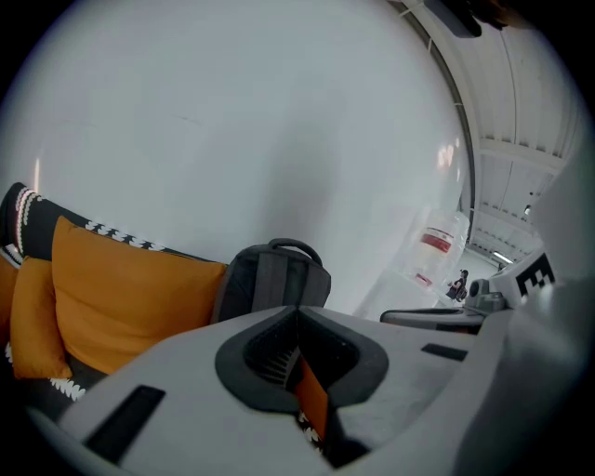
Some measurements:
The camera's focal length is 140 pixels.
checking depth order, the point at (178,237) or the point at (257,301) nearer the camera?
point at (257,301)

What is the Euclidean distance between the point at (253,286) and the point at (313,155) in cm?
41.2

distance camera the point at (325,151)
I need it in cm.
41.4

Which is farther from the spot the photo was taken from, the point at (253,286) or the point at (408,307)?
point at (408,307)

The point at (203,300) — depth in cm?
28.2

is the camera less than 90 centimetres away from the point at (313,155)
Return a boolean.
true

